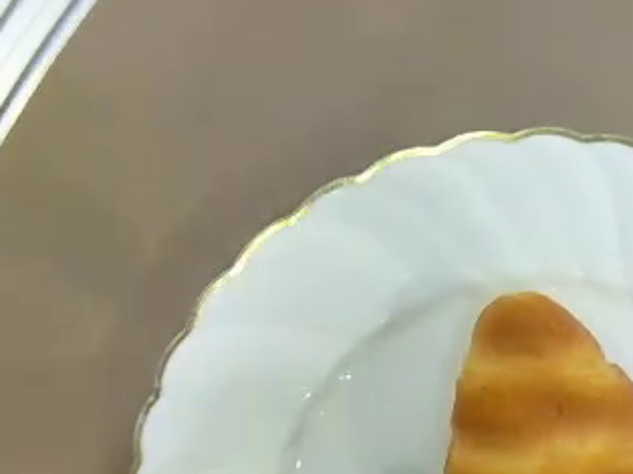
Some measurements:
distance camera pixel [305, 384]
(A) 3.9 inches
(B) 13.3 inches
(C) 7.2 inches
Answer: C
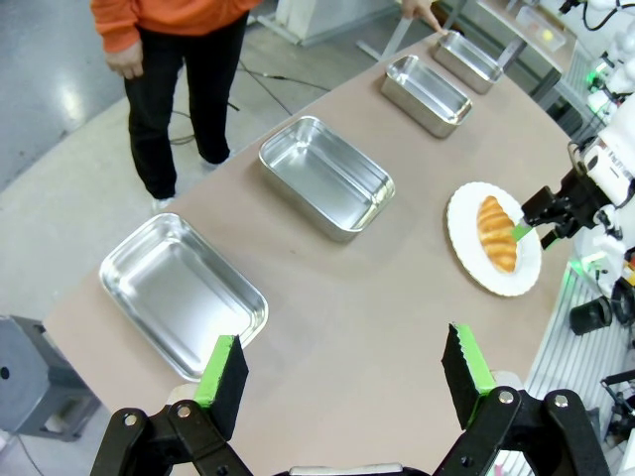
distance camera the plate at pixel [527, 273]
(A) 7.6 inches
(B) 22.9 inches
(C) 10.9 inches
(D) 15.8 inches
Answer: B
